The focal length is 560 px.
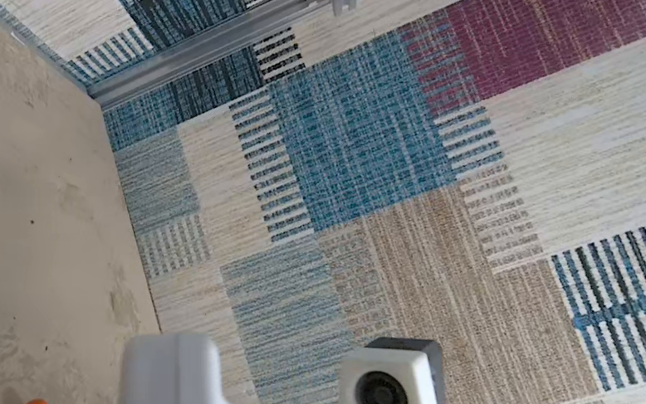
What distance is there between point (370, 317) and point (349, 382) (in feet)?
1.771

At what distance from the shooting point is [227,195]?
81.5 cm

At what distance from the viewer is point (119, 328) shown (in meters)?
0.604

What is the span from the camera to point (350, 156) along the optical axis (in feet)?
2.667

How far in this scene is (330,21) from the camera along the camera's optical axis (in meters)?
0.841

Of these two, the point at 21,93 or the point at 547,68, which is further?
the point at 547,68

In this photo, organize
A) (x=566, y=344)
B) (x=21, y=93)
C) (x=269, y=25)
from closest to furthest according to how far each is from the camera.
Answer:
(x=21, y=93) → (x=566, y=344) → (x=269, y=25)

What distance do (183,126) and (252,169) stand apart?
0.125 metres

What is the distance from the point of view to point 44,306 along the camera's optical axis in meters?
0.450

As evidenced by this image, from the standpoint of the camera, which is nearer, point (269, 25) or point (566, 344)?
point (566, 344)

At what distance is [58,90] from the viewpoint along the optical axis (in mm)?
643

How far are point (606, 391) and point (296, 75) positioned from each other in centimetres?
53.8

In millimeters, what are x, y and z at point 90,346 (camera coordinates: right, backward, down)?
(-234, -518, 136)

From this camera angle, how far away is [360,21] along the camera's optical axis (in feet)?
2.753

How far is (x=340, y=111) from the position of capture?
0.822m

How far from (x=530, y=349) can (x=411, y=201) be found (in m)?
0.223

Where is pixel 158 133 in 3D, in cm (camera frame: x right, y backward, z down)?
(-25.7, -83.3, -9.9)

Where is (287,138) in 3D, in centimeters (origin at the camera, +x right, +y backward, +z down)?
(-5.9, -82.1, -8.4)

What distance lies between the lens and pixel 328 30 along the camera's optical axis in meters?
0.840

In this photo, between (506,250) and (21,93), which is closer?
(21,93)

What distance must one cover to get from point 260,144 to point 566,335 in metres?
0.449

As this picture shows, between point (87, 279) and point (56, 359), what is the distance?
0.134m

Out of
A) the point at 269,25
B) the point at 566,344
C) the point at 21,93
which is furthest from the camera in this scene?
the point at 269,25
